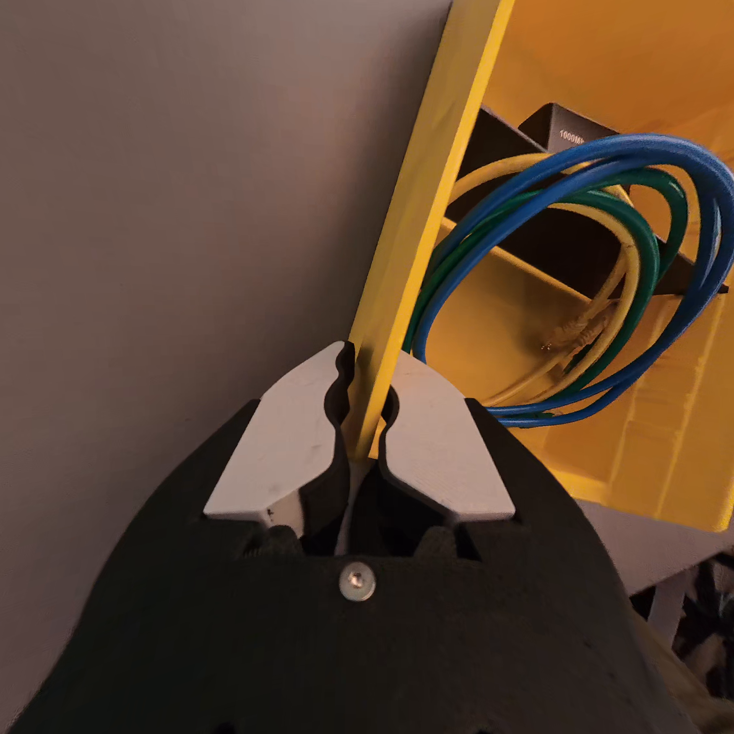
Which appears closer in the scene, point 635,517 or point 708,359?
point 708,359

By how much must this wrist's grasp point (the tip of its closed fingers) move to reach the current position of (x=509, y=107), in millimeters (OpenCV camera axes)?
(94, -161, 58)

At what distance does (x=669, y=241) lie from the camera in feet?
0.492

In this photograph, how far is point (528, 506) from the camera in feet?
0.213

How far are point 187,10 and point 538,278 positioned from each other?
241 mm

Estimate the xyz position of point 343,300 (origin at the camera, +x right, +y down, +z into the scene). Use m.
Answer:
(-0.015, -0.041, 0.189)

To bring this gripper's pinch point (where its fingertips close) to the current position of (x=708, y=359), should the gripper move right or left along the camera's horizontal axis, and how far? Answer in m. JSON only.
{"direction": "right", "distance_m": 0.191}

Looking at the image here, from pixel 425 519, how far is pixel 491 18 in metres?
0.149

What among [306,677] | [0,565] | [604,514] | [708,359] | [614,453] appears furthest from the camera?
[604,514]

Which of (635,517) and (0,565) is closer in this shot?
(0,565)

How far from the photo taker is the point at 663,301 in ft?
0.631

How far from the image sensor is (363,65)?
18.0 centimetres

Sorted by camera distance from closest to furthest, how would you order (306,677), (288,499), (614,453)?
(306,677) → (288,499) → (614,453)

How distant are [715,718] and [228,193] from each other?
59.3 centimetres

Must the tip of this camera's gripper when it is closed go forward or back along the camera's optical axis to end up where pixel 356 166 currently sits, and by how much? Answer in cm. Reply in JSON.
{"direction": "forward", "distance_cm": 4.0}

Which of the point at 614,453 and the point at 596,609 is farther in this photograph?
the point at 614,453

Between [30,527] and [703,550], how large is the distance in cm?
59.3

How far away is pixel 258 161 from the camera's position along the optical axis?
0.548 feet

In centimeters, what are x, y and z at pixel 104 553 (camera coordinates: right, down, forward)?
(-13.7, 9.7, 16.1)

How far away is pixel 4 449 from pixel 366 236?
8.33 inches

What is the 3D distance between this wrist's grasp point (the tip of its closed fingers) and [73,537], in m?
0.176

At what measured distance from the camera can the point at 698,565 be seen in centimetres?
141.7

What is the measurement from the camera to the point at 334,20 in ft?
0.565

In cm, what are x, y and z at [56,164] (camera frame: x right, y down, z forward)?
(-14.1, -9.2, 14.0)

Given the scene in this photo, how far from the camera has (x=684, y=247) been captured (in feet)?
0.626

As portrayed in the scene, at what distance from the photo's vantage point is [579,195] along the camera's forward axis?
0.123 meters

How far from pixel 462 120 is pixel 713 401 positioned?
19.8 centimetres
